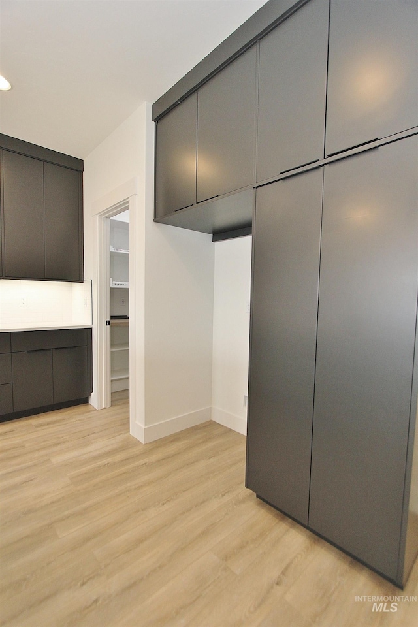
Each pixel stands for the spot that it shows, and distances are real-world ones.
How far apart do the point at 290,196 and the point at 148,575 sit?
6.33ft

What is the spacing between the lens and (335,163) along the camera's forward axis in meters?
1.37

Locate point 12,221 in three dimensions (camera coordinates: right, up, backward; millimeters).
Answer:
(-2018, 950, -3025)

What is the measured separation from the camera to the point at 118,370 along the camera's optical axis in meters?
4.06

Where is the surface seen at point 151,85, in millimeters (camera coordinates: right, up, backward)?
(-435, 1734, -2242)

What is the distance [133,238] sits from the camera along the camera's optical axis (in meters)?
2.56

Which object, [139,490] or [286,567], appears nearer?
[286,567]

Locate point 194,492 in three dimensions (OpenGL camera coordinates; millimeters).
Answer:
(-94, -1144, -1885)

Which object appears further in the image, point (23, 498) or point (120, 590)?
point (23, 498)

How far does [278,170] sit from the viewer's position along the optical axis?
1.59 meters

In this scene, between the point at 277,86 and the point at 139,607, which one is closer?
the point at 139,607

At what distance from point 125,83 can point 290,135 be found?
149cm

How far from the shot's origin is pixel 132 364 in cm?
264

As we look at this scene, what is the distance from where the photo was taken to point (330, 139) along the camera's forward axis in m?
1.36

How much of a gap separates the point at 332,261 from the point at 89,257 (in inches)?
110

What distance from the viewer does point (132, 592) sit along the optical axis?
1238mm

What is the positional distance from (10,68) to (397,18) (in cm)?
239

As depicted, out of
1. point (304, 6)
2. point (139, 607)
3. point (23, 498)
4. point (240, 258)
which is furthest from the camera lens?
point (240, 258)

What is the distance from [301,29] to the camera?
1.46 meters

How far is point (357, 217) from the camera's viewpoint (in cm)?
129

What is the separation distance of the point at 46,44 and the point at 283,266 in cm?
208

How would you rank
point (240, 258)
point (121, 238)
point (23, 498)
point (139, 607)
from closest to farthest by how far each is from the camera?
point (139, 607)
point (23, 498)
point (240, 258)
point (121, 238)

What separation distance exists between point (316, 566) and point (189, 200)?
2.26m
